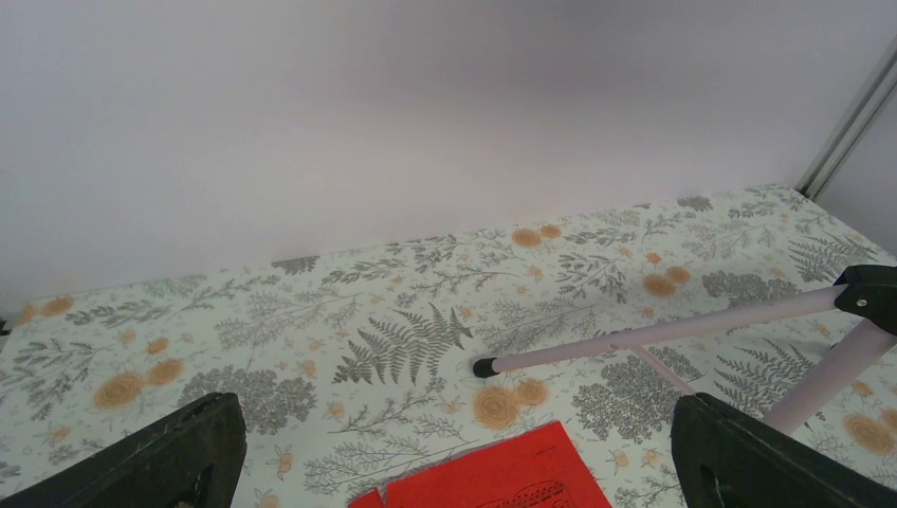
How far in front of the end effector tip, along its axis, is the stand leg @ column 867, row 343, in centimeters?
I'd say 14.9 cm.
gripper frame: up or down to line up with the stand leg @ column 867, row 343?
You'd move down.
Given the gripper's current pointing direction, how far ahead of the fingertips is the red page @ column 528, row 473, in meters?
Still 0.208 m.
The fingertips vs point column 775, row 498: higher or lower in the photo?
In the photo, the fingertips appear higher than point column 775, row 498.
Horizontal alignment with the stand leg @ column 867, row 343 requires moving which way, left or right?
Should be right.
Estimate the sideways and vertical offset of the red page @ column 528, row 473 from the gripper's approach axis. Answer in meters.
Move 0.063 m right and 0.270 m down.
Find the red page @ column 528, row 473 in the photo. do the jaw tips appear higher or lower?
The jaw tips are higher in the photo.
